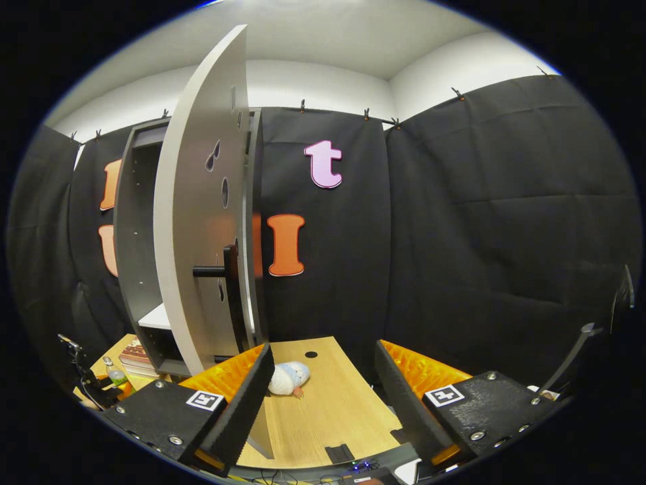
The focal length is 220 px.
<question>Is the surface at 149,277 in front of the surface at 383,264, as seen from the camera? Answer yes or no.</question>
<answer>yes</answer>
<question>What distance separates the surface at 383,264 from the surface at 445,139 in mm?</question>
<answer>roughly 765 mm</answer>
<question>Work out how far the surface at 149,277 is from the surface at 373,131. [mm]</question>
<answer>roughly 1303 mm</answer>
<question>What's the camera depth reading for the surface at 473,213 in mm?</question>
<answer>roughly 665 mm</answer>
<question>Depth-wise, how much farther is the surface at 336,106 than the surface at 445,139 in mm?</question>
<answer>roughly 430 mm</answer>
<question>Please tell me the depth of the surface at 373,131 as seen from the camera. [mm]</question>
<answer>roughly 1069 mm</answer>
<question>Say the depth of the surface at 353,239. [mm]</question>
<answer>roughly 1041 mm</answer>
